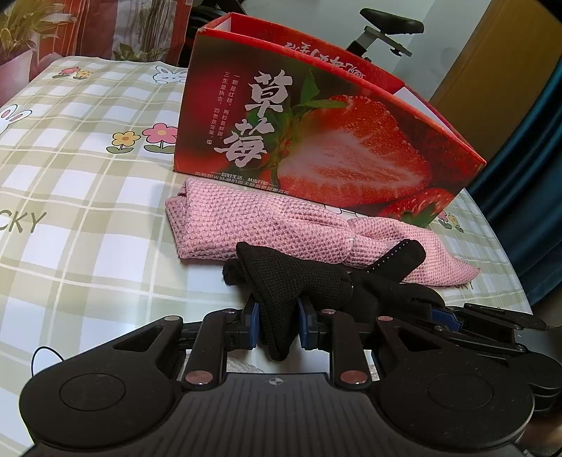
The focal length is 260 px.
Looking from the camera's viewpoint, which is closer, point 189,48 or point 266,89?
point 266,89

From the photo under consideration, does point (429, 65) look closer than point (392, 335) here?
No

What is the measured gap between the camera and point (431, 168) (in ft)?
0.729

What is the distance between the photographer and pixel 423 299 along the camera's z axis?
0.571 ft

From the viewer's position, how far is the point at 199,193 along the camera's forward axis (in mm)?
176

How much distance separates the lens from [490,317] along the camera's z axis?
0.154m

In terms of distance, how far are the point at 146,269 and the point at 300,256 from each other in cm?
10.8

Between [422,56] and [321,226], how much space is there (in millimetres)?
1119

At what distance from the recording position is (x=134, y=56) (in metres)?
0.539

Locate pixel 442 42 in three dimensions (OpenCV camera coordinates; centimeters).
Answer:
(64.4, -76.4, 64.8)

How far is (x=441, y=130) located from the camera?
0.188 m

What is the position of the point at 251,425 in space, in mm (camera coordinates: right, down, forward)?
(-5, 39, 44)

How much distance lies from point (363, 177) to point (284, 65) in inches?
5.06

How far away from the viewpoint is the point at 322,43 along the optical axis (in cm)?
30.2

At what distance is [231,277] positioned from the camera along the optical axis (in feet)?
0.535

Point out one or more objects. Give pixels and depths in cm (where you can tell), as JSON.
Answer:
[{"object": "strawberry box", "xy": [316, 134], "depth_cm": 19.5}, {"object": "black cloth", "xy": [281, 278], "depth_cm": 14.2}, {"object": "pink knitted cloth", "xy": [253, 225], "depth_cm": 17.7}, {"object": "dark curtain", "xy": [527, 176]}, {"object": "checked tablecloth", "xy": [88, 211], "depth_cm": 16.3}]

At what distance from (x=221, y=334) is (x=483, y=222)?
58.9 centimetres

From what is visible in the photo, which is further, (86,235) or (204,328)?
(86,235)
